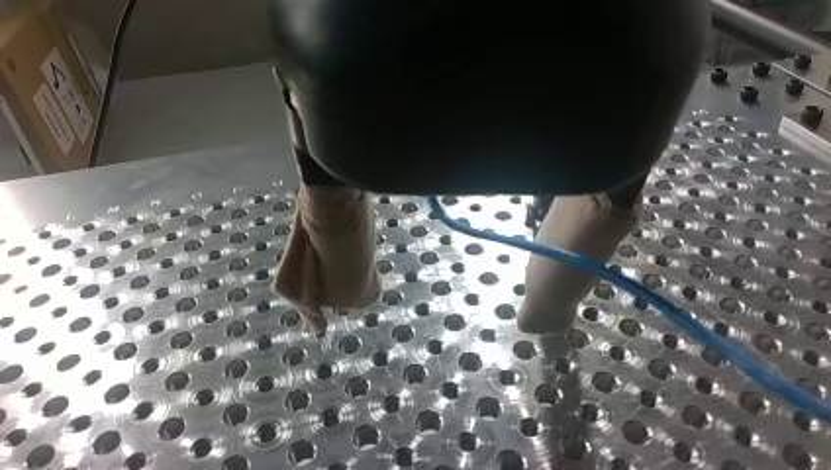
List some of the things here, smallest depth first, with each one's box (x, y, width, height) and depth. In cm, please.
black bolt: [800, 106, 23, 21]; 31.2 cm
black bolt: [741, 86, 17, 18]; 34.9 cm
black bolt: [786, 78, 18, 18]; 35.2 cm
black bolt: [709, 67, 18, 17]; 37.3 cm
black bolt: [794, 55, 17, 15]; 37.9 cm
brown cardboard box: [0, 2, 100, 170]; 157.6 cm

